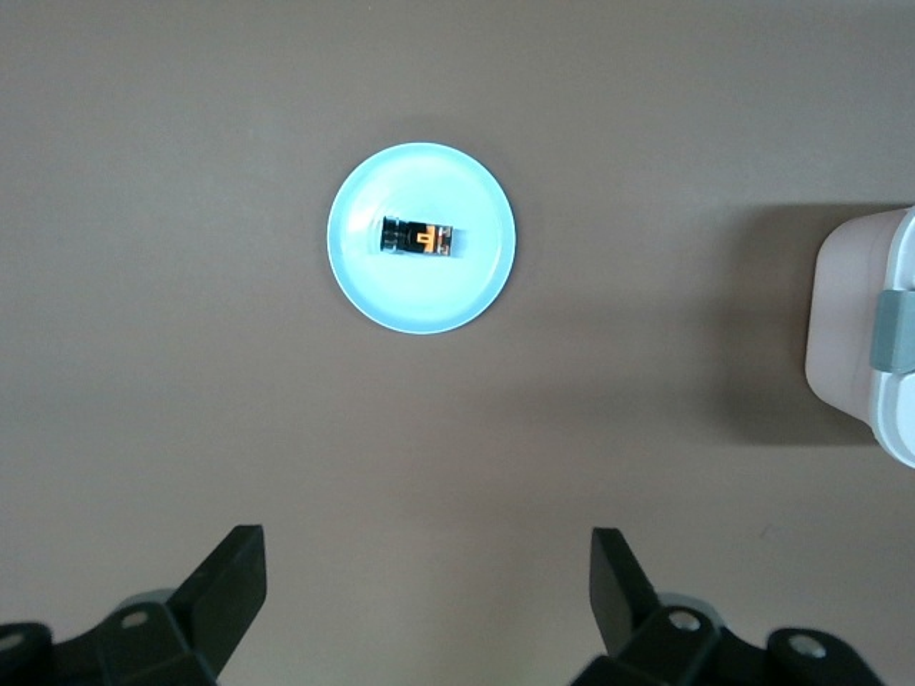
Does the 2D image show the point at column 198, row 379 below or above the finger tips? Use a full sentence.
The point at column 198, row 379 appears above the finger tips in the 2D image.
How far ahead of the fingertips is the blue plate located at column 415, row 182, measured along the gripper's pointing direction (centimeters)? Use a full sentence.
The along-axis distance from the fingertips to the blue plate located at column 415, row 182 works out to 40.2 centimeters.
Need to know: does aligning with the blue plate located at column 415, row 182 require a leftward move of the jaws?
Yes.
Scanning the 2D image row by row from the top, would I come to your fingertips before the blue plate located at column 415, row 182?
No.
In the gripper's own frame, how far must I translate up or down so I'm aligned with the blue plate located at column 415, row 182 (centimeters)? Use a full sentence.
The gripper's vertical error to the blue plate located at column 415, row 182, expressed in its own frame, is 19.3 centimeters up.
